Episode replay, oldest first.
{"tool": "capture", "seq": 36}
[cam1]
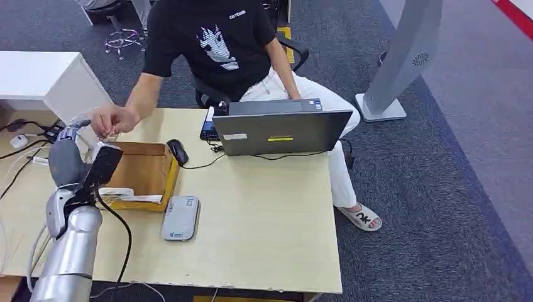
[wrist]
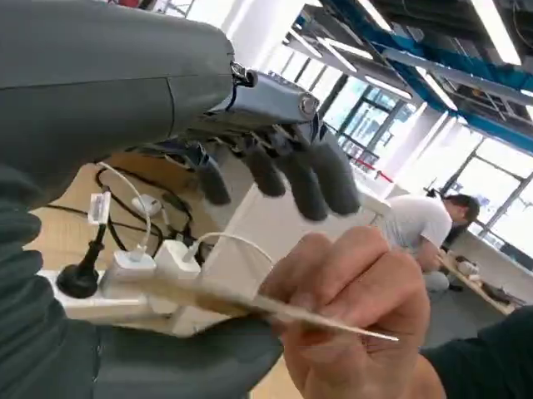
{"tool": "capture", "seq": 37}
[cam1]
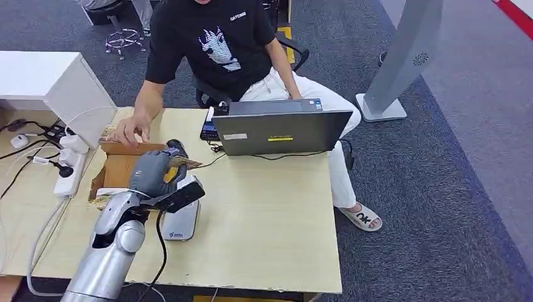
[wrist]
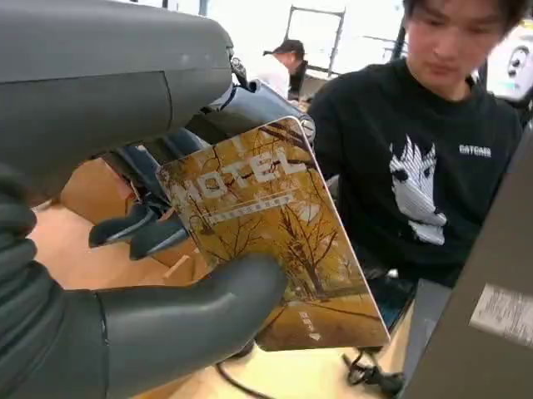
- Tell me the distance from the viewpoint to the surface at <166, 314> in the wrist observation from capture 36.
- 39.2 cm
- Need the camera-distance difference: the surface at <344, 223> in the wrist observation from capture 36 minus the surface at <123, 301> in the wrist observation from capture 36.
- 5.6 cm
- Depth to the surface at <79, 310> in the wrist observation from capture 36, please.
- 33.5 cm
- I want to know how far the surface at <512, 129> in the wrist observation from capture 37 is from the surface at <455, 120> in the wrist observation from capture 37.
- 8.4 cm
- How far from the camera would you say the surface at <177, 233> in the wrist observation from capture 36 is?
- 61.3 cm
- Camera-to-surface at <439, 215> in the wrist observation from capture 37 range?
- 47.9 cm
